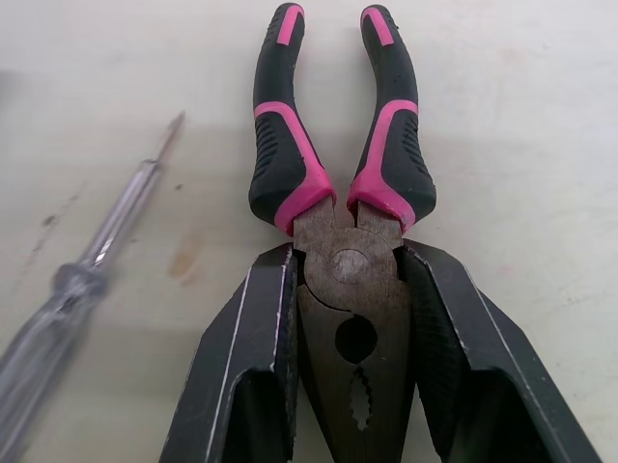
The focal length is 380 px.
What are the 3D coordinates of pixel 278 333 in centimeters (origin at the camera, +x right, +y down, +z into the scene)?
(-0.5, 1.7, 6.3)

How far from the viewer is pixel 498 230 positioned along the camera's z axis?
108mm

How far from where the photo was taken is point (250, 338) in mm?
62

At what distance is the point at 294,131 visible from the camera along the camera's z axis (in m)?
0.099

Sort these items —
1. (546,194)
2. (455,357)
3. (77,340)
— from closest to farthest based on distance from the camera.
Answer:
(455,357)
(77,340)
(546,194)

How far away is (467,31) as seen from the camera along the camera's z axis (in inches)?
5.95

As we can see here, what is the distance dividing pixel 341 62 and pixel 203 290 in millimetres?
98

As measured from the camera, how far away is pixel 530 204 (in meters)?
0.112

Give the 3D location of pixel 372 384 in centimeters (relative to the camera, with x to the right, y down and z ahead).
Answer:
(1.2, 2.9, 7.2)

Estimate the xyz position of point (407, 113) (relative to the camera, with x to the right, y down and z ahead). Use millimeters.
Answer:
(27, -33, 106)

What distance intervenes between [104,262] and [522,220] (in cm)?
11.7

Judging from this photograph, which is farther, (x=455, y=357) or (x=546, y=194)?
(x=546, y=194)

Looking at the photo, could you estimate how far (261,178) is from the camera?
0.306 feet

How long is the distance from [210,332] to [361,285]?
31 millimetres

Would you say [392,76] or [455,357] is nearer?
[455,357]

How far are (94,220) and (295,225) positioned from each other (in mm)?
61

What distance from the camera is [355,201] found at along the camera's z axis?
3.64 inches

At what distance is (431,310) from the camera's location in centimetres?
7.0

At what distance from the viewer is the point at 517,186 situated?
11.5 centimetres

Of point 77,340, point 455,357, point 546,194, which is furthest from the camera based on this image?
point 546,194

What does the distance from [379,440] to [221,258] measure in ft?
0.195

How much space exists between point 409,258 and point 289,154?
0.127 ft

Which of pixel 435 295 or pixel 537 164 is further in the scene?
pixel 537 164
